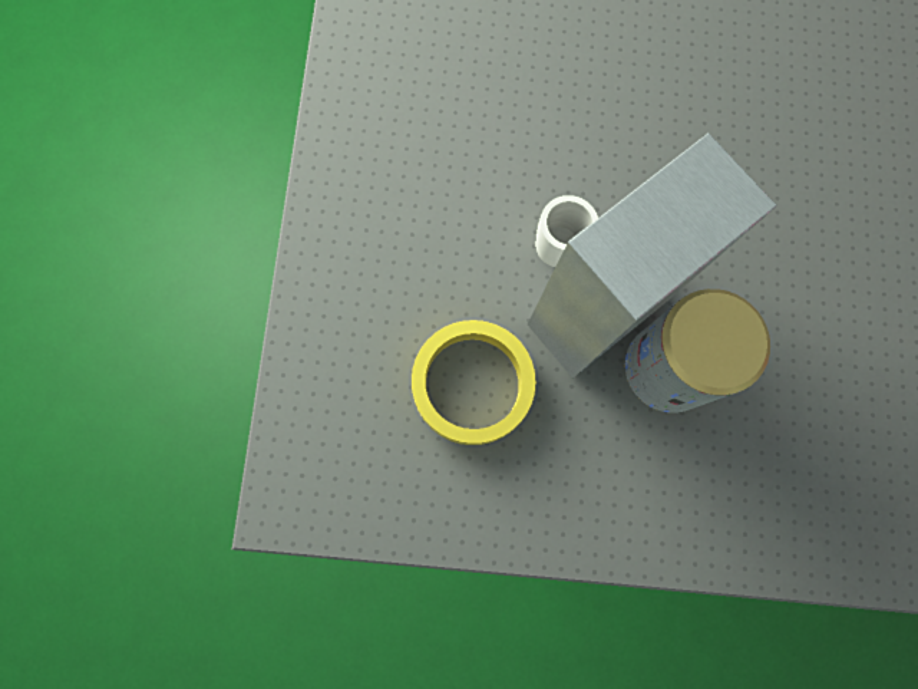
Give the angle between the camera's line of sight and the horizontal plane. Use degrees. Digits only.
78
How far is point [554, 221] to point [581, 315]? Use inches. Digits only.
6.2
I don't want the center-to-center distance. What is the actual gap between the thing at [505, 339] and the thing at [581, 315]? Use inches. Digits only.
0.7
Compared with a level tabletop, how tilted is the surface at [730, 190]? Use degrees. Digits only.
0
